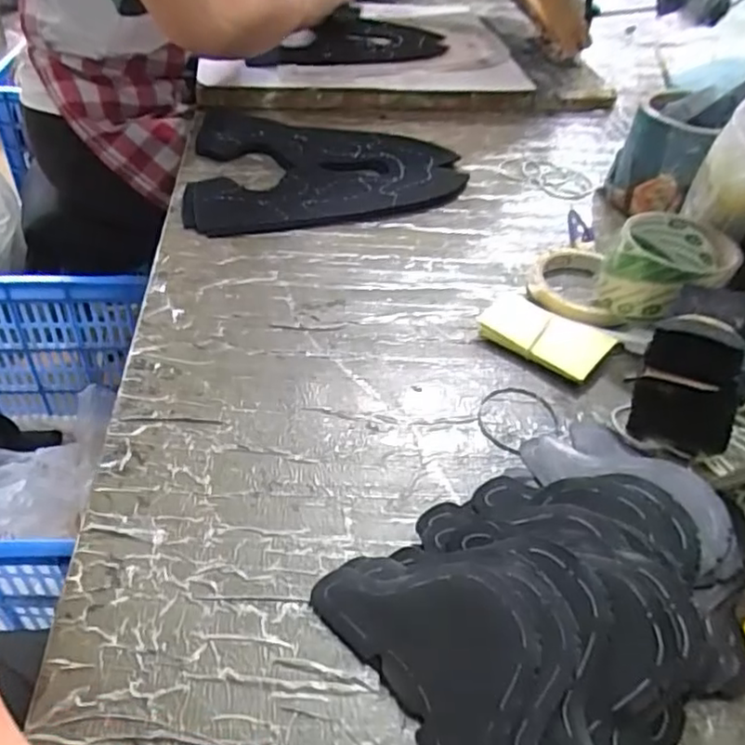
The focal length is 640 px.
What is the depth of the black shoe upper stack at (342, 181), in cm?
72.6
